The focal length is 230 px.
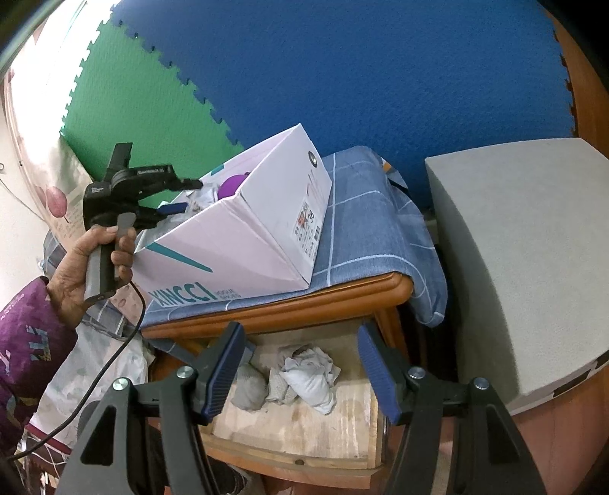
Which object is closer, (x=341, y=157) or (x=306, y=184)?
(x=306, y=184)

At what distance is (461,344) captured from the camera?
33.1cm

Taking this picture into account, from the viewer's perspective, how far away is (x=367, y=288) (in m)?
0.199

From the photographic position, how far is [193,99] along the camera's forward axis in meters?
0.443

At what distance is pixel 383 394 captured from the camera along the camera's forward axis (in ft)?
0.245

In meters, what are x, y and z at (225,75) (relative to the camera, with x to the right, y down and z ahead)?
(-0.173, -0.434, 0.391)

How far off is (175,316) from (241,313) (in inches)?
5.10

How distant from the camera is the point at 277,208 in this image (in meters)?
0.204

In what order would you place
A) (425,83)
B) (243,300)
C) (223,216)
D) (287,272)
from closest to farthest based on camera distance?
(223,216), (287,272), (243,300), (425,83)

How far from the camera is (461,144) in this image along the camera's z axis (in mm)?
406

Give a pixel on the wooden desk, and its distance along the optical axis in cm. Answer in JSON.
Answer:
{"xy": [305, 304], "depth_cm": 22.2}

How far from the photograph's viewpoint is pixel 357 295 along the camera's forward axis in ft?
0.667

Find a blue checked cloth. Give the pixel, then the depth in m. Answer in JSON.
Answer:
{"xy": [365, 228], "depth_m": 0.245}

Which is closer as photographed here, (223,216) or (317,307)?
(223,216)

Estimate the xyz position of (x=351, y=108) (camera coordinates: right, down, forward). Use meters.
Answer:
(0.115, -0.341, 0.424)

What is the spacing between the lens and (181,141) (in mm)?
544

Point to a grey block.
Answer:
[533, 259]

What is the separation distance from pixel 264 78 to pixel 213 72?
130mm

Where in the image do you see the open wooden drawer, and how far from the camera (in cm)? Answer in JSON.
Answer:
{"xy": [305, 429], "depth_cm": 32.0}

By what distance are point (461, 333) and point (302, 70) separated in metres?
0.606

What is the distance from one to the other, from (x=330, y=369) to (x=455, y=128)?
1.885 ft
